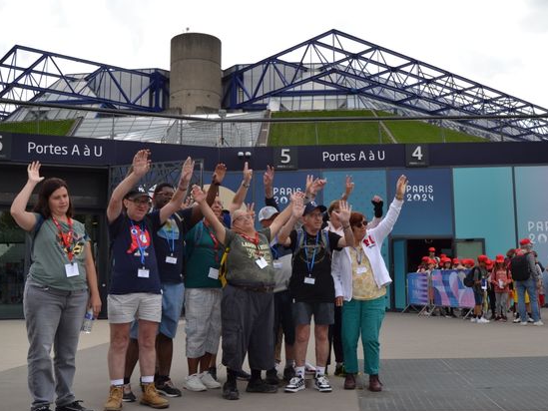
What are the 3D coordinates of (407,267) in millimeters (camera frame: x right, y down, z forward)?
(3637, 1695, 16502)

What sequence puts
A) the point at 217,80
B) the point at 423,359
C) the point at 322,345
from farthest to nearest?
1. the point at 217,80
2. the point at 423,359
3. the point at 322,345

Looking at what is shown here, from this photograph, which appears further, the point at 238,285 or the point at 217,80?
the point at 217,80

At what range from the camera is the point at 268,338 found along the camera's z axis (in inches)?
214

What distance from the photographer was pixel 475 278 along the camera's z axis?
12953 millimetres

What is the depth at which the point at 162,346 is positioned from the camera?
5.54m

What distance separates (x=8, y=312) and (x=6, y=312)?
0.14 feet

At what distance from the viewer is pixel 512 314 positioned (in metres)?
14.4

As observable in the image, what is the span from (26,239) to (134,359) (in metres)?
10.8

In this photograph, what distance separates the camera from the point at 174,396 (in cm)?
526

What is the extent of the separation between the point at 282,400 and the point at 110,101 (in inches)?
1501

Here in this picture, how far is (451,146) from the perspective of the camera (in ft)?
53.8

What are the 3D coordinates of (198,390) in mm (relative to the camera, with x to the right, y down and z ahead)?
(-685, 1675, 5543)

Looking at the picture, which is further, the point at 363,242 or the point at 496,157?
the point at 496,157

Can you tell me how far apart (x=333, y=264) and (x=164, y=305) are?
5.35ft

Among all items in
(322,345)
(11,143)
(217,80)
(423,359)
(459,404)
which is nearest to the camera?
(459,404)

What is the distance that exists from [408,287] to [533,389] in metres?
10.9

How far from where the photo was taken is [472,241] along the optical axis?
53.0 feet

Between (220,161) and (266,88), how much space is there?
24.3m

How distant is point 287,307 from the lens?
6053 millimetres

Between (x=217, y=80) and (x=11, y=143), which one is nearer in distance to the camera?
(x=11, y=143)

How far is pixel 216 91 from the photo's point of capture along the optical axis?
37.5 metres

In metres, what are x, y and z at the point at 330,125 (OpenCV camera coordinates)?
(1.66, -2.35, 17.79)
